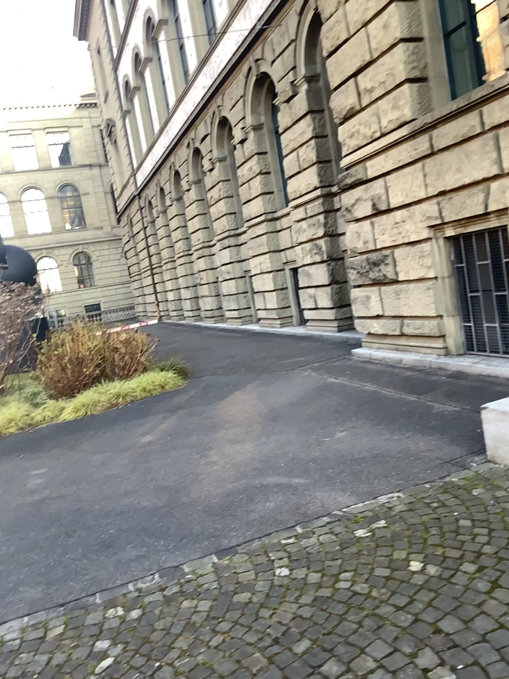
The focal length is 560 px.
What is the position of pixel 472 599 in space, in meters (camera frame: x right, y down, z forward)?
(0.99, 1.21, 2.55)

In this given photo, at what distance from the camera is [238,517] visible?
12.9ft

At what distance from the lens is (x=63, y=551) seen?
12.7ft

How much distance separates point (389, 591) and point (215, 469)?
2.47m

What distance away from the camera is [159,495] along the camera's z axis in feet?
14.9

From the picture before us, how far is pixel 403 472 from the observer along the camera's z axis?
13.7ft

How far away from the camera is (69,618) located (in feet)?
9.94

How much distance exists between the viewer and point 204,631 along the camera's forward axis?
2.68 meters

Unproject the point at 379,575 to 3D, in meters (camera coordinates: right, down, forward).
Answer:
(0.64, 1.25, 2.87)

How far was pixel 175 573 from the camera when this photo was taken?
3.30 m

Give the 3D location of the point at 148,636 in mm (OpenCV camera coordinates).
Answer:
(-510, 1482, 2732)

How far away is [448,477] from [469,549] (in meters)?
0.95

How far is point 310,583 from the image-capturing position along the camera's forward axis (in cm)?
291

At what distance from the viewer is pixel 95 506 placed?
4.55 m

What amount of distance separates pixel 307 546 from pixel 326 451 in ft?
5.48
